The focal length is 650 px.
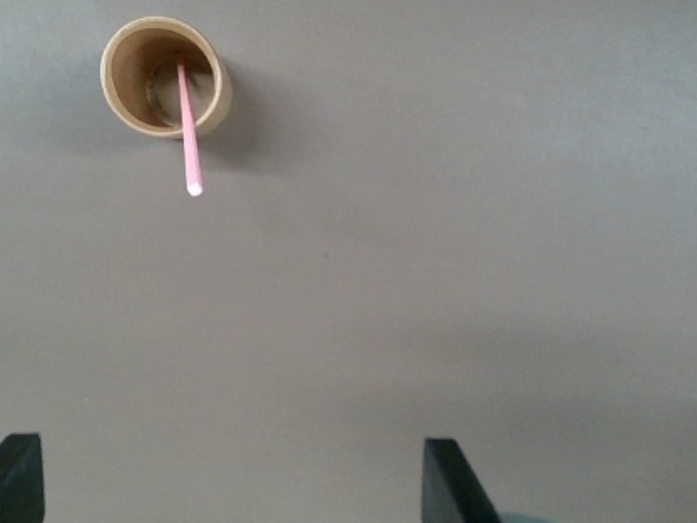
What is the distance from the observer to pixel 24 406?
0.57m

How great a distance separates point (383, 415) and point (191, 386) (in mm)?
178

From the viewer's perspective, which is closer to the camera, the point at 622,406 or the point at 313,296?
the point at 313,296

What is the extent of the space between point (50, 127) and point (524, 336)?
0.46 metres

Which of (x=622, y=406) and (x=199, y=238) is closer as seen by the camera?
(x=199, y=238)

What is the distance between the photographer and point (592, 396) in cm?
62.7

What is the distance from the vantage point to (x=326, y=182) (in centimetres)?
56.4

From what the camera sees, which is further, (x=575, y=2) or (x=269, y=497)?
(x=269, y=497)

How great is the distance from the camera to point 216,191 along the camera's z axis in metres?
0.56

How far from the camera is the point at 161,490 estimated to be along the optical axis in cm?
60.0

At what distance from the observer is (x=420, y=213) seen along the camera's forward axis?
1.898ft

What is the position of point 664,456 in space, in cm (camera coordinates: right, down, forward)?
(29.2, 18.1, 64.6)

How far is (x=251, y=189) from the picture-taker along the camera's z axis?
0.56 meters

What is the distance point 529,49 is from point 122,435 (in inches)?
19.66

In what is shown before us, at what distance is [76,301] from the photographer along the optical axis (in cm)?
55.9

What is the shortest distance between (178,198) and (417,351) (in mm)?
255

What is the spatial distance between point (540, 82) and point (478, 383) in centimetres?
27.4

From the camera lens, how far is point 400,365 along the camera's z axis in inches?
23.70

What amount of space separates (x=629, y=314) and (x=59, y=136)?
53.3cm

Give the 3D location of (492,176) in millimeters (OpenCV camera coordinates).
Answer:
(125, -75, 579)

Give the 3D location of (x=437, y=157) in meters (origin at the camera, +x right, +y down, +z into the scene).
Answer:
(0.076, -0.091, 0.571)
